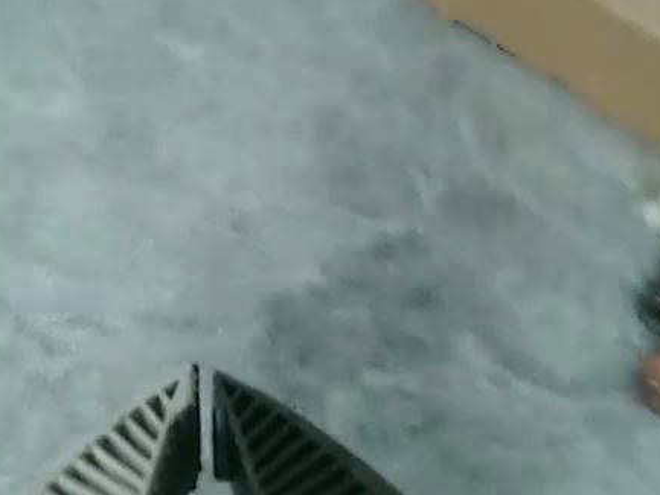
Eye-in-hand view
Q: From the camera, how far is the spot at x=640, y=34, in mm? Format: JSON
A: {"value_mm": 203}
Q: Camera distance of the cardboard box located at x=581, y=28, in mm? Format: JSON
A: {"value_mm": 204}
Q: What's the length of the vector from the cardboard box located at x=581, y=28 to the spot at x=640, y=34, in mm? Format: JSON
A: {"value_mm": 16}
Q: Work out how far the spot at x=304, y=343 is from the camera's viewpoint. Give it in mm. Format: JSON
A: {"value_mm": 181}
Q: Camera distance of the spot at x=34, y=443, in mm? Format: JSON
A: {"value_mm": 174}
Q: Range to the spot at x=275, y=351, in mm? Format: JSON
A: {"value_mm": 181}
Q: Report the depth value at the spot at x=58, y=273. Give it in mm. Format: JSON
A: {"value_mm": 185}
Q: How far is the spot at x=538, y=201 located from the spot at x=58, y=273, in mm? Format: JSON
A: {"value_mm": 132}
